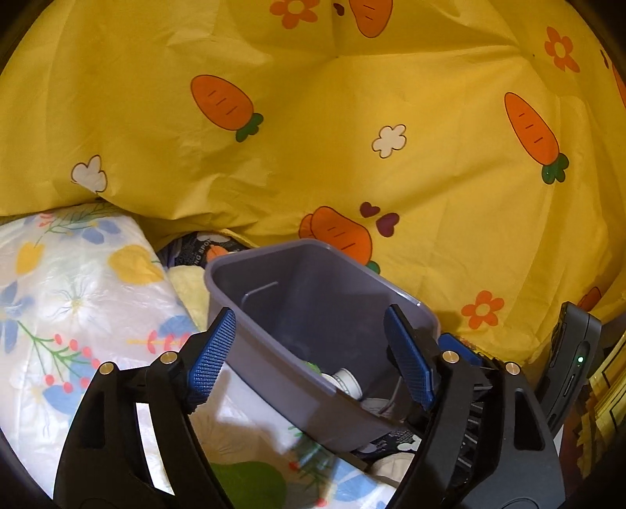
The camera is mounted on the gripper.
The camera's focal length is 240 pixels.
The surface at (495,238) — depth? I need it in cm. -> 31
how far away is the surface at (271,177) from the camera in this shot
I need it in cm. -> 49
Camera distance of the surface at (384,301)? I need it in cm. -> 34
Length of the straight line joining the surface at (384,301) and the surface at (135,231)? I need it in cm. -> 39
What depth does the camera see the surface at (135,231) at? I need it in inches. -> 11
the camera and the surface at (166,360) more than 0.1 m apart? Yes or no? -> no
